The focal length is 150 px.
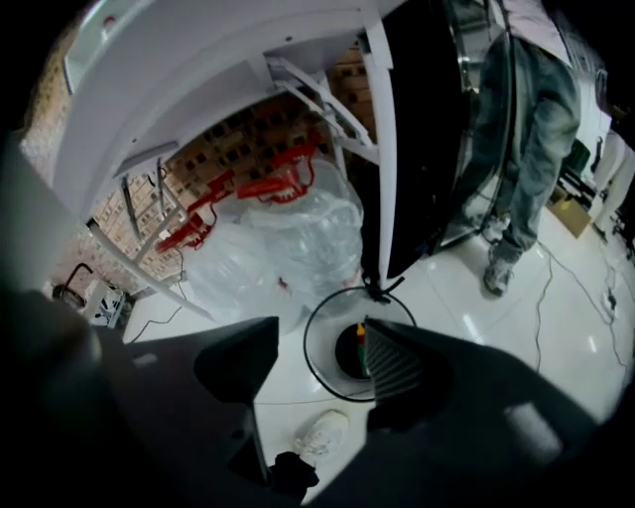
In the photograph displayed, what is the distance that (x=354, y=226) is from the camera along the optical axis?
284mm

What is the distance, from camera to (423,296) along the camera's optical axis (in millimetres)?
499

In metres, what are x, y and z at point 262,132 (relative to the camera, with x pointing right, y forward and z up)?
(-0.233, 0.508, 0.482)

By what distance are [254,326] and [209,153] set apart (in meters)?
0.786

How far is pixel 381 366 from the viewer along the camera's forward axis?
0.069 metres

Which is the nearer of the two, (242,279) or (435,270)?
(242,279)

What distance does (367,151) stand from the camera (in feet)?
0.875

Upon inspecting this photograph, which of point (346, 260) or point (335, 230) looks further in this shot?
point (346, 260)

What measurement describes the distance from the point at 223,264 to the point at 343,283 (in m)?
0.293

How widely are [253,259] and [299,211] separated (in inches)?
7.44

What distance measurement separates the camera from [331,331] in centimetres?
47.3

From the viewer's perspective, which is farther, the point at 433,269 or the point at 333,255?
the point at 433,269

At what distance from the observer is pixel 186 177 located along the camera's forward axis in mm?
548

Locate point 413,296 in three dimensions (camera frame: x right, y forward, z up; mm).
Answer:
(369, 513, -186)

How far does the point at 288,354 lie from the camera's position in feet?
1.612

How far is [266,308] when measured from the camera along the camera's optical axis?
405mm

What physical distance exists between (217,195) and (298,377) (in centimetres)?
71.8
